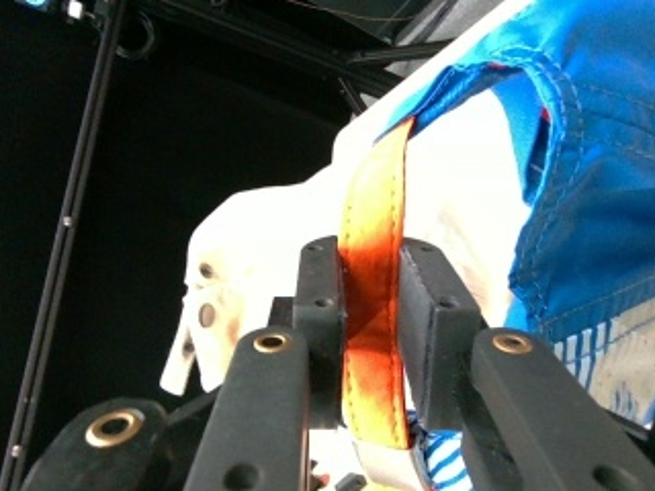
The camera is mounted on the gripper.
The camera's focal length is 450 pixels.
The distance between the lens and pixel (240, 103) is 1569 millimetres.
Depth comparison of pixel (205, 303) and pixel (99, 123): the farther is pixel (99, 123).
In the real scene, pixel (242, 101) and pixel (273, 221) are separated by 1435 millimetres, point to point.
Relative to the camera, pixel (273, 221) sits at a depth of 255 millimetres.
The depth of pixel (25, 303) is 1110 millimetres.
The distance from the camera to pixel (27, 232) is 1139 millimetres.
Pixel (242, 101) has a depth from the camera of 1574 millimetres.
